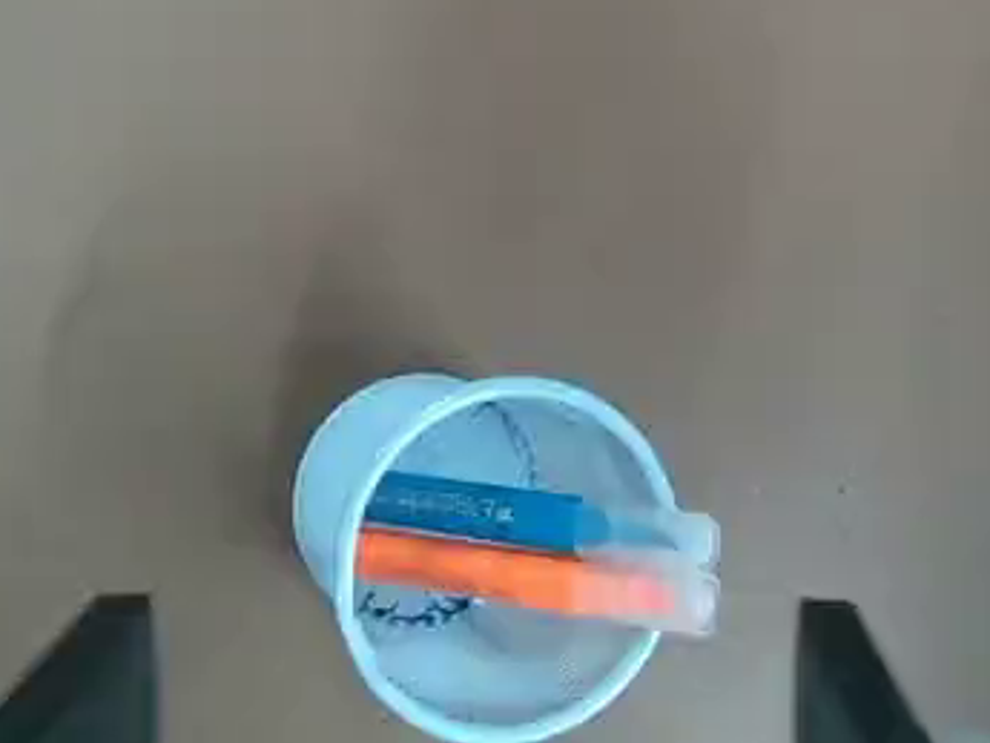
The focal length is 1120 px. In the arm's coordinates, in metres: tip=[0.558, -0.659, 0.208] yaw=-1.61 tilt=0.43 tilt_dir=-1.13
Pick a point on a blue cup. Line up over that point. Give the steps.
Blue cup: pixel (340, 497)
Going straight down, the gripper lands at: (332, 502)
Error right in the picture ≈ 0.004 m
Error up in the picture ≈ -0.002 m
Picture right, in the arm's axes = (cos(yaw), sin(yaw)) = (cos(-1.61), sin(-1.61)) = (-0.039, -0.999)
Picture up, in the arm's axes = (-sin(yaw), cos(yaw)) = (0.999, -0.039)
Move = error right × picture right + error up × picture up = 0.004 × (-0.039, -0.999) + (-0.002) × (0.999, -0.039) = (-0.002, -0.004) m
Target = tip + move = (0.558, -0.659) + (-0.002, -0.004) = (0.556, -0.663) m
Distance to move = √((-0.002)² + (-0.004)²) = 0.004 m
Already lined up (within 0.02 m)? 0.004 < 0.02, so yes
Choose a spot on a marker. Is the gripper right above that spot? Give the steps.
Marker: pixel (480, 509)
Going straight down, the gripper lands at: (332, 502)
Error right in the picture ≈ 0.042 m
Error up in the picture ≈ -0.006 m
Picture right, in the arm's axes = (cos(yaw), sin(yaw)) = (cos(-1.61), sin(-1.61)) = (-0.039, -0.999)
Picture up, in the arm's axes = (-sin(yaw), cos(yaw)) = (0.999, -0.039)
Move = error right × picture right + error up × picture up = 0.042 × (-0.039, -0.999) + (-0.006) × (0.999, -0.039) = (-0.008, -0.042) m
Target = tip + move = (0.558, -0.659) + (-0.008, -0.042) = (0.550, -0.701) m
Distance to move = √((-0.008)² + (-0.042)²) = 0.043 m
Lined up (within 0.02 m)? 0.043 ≥ 0.02, so no
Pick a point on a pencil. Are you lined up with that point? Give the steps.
Pencil: pixel (512, 578)
Going straight down, the gripper lands at: (332, 502)
Error right in the picture ≈ 0.044 m
Error up in the picture ≈ -0.020 m
Picture right, in the arm's axes = (cos(yaw), sin(yaw)) = (cos(-1.61), sin(-1.61)) = (-0.039, -0.999)
Picture up, in the arm's axes = (-sin(yaw), cos(yaw)) = (0.999, -0.039)
Move = error right × picture right + error up × picture up = 0.044 × (-0.039, -0.999) + (-0.020) × (0.999, -0.039) = (-0.022, -0.043) m
Target = tip + move = (0.558, -0.659) + (-0.022, -0.043) = (0.536, -0.702) m
Distance to move = √((-0.022)² + (-0.043)²) = 0.048 m
Lined up (within 0.02 m)? 0.048 ≥ 0.02, so no
